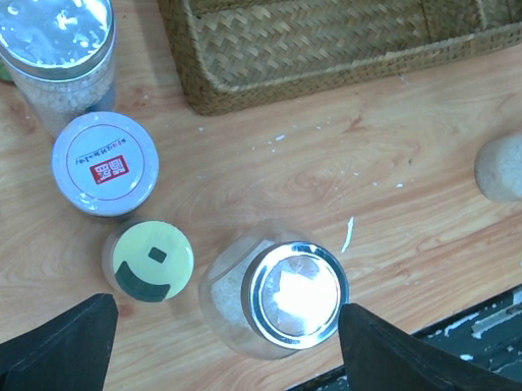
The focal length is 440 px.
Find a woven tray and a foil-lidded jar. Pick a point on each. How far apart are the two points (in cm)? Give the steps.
Woven tray: at (265, 51), depth ~ 37.9 cm
Foil-lidded jar: at (52, 36), depth ~ 19.7 cm
Gap in the image plane ~ 13.5 cm
Depth gap = 37.9 - 19.7 = 18.2 cm
Straight-line distance = sqrt(gap in the image plane**2 + depth gap**2) = sqrt(13.5**2 + 18.2**2) = 22.7 cm
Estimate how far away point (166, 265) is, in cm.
25.3
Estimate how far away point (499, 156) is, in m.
0.410
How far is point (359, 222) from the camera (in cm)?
40.3
